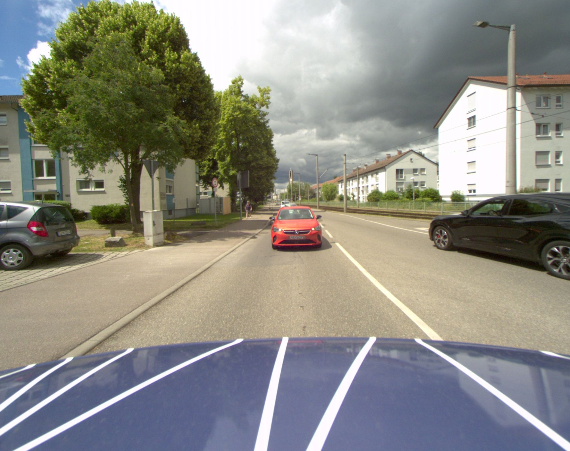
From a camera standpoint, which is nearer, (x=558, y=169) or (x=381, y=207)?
(x=558, y=169)

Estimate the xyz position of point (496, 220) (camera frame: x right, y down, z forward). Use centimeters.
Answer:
(480, -12, 584)

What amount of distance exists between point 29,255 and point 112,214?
1272 cm

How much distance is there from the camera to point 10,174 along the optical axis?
20160mm

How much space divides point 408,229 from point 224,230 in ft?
34.2

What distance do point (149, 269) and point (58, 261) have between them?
313 cm

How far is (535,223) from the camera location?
5559 mm

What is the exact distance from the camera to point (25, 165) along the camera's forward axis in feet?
65.3

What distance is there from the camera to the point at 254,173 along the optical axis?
1213 inches

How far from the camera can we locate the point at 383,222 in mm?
17953

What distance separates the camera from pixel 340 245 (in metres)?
9.82

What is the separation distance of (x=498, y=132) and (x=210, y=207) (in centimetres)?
3200

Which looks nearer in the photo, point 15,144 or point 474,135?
point 15,144

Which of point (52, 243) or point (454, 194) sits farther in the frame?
point (454, 194)

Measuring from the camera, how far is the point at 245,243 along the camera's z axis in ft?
36.6

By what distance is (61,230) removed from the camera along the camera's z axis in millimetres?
6746

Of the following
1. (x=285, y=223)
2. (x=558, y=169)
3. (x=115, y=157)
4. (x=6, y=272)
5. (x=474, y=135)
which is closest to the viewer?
(x=6, y=272)

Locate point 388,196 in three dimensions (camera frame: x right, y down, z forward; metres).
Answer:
(16.88, -4.80, 41.70)

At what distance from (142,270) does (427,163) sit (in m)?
59.2

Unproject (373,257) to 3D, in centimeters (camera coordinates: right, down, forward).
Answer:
(260, 91, 764)

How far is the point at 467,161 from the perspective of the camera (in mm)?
31671

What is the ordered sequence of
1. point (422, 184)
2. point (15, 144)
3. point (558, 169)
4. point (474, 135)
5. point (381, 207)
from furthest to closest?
point (422, 184) > point (381, 207) > point (474, 135) > point (558, 169) > point (15, 144)

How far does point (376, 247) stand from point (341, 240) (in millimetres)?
1896
